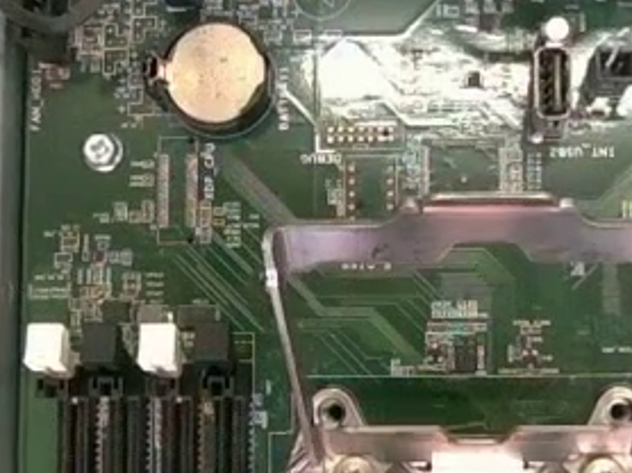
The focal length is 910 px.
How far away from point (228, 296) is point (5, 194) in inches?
1.89

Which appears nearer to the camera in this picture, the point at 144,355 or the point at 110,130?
the point at 144,355

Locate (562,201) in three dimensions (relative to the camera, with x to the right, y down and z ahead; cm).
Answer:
(4.8, -0.7, 17.4)

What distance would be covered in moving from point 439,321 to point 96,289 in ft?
0.22

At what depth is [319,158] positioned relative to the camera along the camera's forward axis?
183mm

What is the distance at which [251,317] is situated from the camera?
7.08 inches

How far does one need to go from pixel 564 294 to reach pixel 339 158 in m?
0.05

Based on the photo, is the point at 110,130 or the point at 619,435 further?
the point at 110,130

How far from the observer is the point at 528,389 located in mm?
170

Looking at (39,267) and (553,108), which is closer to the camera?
(553,108)

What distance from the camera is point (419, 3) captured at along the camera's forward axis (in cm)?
18.5

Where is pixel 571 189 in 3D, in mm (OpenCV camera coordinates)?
(50, -9, 175)

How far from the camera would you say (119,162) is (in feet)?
0.62

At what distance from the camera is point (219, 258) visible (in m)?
0.18

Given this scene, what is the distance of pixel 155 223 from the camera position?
186 millimetres

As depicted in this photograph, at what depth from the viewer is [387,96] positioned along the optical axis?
7.21 inches

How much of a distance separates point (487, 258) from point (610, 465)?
46mm

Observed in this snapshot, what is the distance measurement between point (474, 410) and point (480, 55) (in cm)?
7.0

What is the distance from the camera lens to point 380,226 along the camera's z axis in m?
0.17

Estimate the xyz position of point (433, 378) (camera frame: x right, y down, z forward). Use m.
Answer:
(0.023, 0.028, 0.173)

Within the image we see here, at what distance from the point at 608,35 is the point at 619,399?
72 mm
